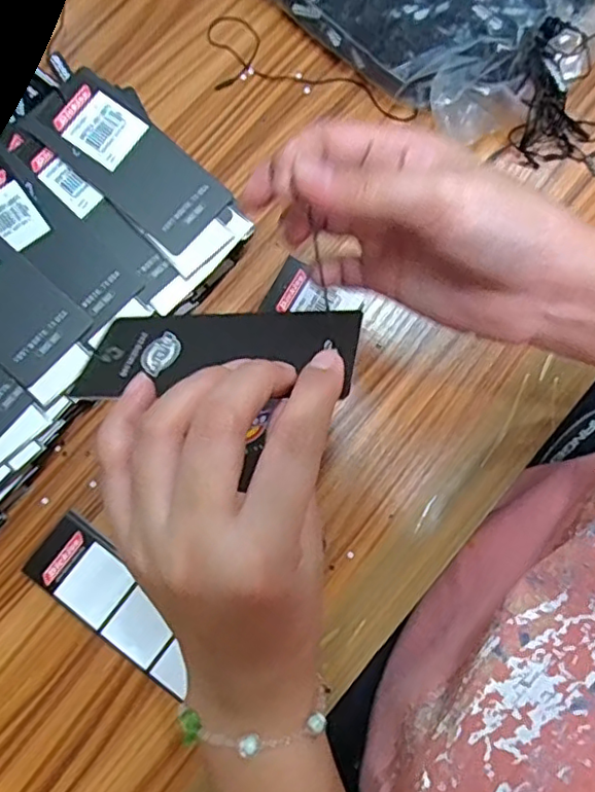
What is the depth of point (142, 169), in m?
0.342
